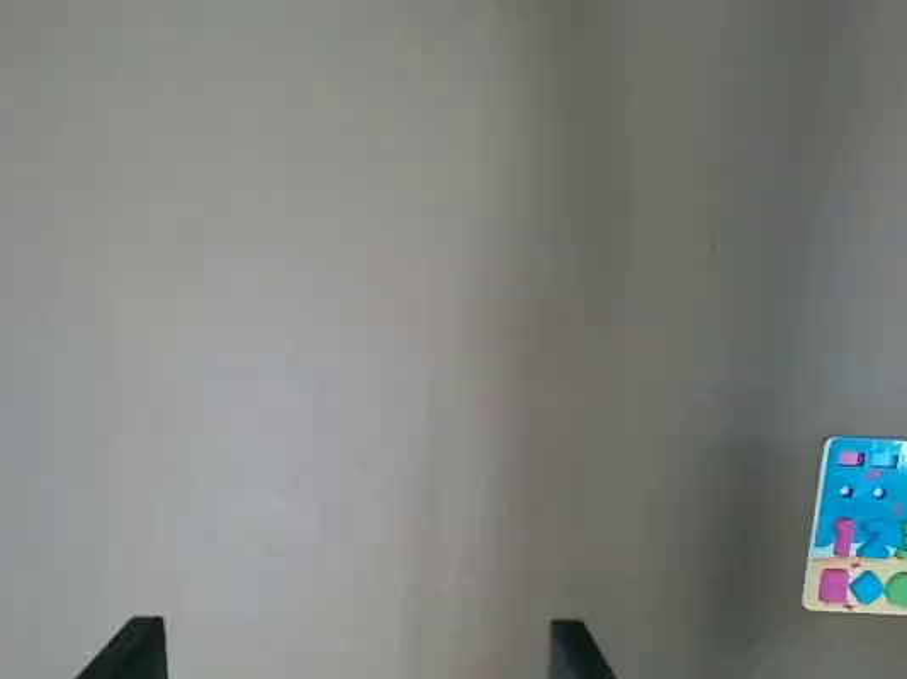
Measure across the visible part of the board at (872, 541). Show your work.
Real size: about 17.9 cm
Opposite edges: (869, 613), (878, 439)
Apparent size = sqrt((878 - 869)^2 + (613 - 439)^2) = 174 px
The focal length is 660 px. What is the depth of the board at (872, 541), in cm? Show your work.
Depth = focal length * real size / apparent size = 660 * 17.9 / 174 = 67.9 cm
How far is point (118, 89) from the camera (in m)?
0.597
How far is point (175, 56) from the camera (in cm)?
59.2
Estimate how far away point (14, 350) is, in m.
0.633
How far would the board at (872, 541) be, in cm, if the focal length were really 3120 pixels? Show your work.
Depth = focal length * real size / apparent size = 3120 * 17.9 / 174 = 321.0 cm
